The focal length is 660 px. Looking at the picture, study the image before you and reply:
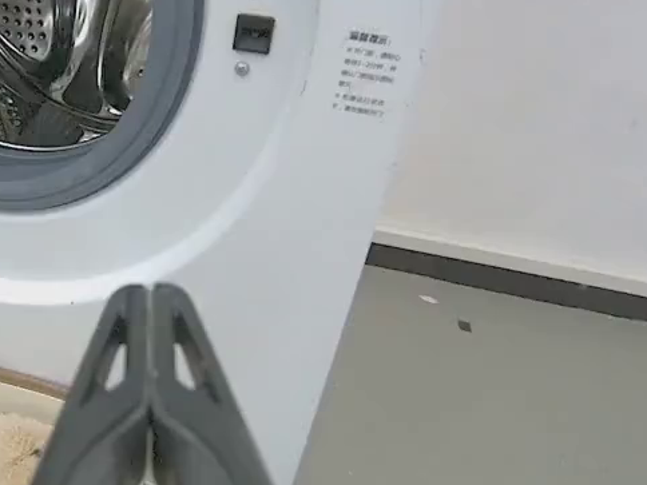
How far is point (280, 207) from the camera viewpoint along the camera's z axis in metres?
0.444

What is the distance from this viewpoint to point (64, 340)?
52.7cm

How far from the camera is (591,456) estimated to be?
2.820ft

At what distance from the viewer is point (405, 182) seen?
3.258 ft

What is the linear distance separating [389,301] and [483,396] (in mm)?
195

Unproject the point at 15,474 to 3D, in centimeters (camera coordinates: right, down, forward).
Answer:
(-23.8, 18.5, 47.3)

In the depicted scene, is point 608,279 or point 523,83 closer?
point 523,83

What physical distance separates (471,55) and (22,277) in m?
0.626

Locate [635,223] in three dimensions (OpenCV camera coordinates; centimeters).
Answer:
(40.3, -2.3, 101.6)

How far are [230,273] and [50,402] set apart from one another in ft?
0.738

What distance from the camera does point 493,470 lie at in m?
0.807

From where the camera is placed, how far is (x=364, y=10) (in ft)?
1.231

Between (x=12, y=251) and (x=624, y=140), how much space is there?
0.774 metres

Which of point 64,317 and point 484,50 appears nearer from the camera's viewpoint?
point 64,317

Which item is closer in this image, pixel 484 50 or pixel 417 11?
pixel 417 11

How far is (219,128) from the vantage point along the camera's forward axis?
436 mm

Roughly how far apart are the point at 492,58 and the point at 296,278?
1.763 feet

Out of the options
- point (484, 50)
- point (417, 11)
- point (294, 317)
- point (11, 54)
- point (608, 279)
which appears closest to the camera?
point (417, 11)

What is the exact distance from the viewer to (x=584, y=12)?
86.4cm

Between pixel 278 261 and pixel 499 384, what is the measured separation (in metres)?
0.554

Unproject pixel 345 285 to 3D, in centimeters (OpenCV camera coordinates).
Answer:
(1.3, 3.0, 47.4)

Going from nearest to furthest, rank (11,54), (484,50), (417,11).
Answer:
(417,11) → (11,54) → (484,50)

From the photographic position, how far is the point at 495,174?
984 millimetres
